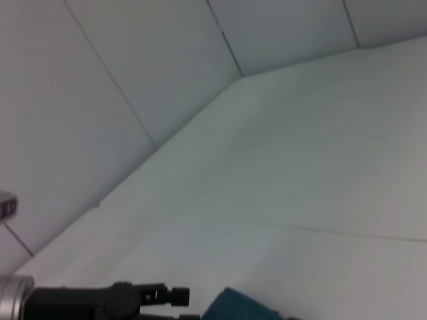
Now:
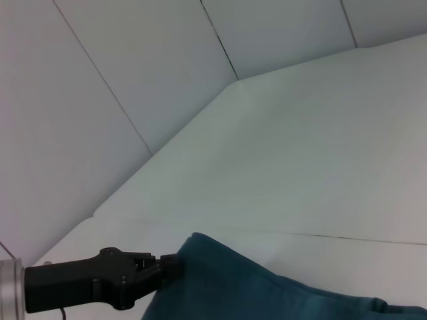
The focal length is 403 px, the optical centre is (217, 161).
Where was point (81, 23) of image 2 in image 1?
[89, 19]
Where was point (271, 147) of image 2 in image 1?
[272, 143]
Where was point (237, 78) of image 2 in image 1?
[242, 75]
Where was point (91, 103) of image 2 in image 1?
[98, 96]
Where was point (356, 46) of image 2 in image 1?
[359, 46]
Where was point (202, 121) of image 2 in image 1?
[206, 116]
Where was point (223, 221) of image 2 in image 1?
[222, 214]
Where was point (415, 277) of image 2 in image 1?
[399, 270]
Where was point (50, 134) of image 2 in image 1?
[58, 126]
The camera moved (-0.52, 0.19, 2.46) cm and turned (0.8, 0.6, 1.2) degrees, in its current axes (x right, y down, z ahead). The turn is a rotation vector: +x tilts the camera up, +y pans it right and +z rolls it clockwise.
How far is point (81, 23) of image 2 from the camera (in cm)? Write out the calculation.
Match in image 1: (89, 19)
Lens distortion: small
Corrected for the turn = (89, 19) rotated by (-0.8, -0.6, -1.2) degrees = (82, 28)
Disparity in y = 28 - 23 = 5 px, too small to triangulate
Depth ~ 88.0 cm
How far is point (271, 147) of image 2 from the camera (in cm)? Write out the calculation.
Match in image 1: (272, 143)
Lens distortion: small
Corrected for the turn = (272, 143) rotated by (-0.8, -0.6, -1.2) degrees = (267, 148)
Disparity in x = 267 - 271 = -4 px, too small to triangulate
Depth ~ 71.2 cm
